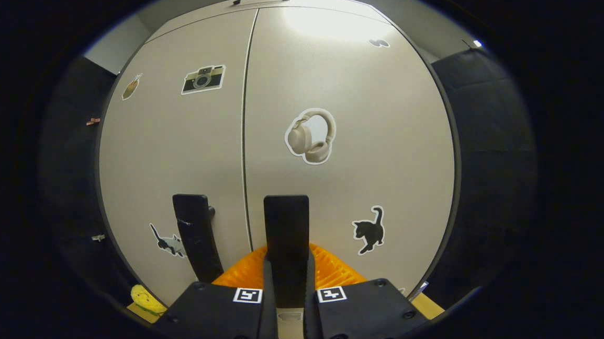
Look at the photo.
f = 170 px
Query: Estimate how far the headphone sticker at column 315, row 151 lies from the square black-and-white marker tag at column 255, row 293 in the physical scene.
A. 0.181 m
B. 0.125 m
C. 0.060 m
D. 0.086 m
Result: B
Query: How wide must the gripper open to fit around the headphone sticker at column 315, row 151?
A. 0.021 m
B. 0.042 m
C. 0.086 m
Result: B
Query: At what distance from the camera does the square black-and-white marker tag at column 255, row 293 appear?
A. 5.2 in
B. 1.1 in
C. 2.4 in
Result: C
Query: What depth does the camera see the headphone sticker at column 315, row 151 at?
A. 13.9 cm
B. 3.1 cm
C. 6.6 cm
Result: A
